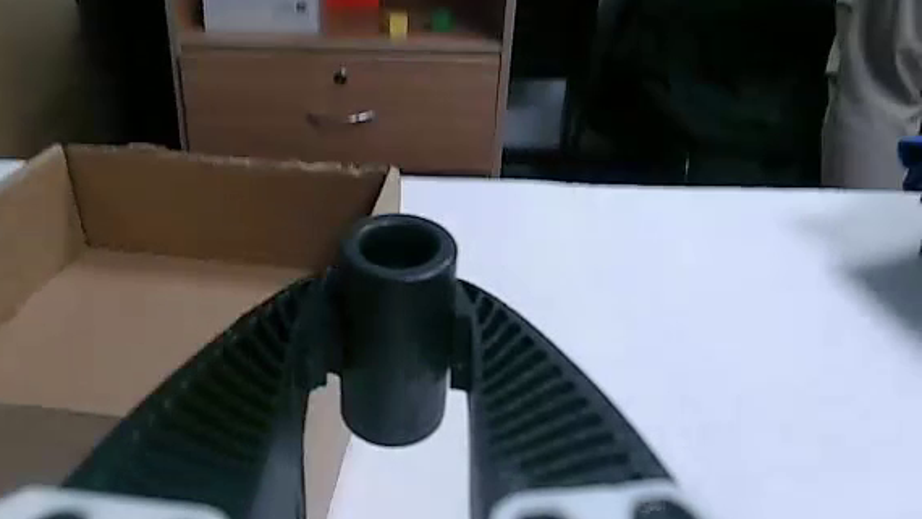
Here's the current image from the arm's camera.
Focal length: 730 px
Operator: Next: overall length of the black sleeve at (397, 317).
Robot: 4.0 cm
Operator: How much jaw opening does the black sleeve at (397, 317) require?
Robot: 1.9 cm
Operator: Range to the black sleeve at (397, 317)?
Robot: 11.6 cm
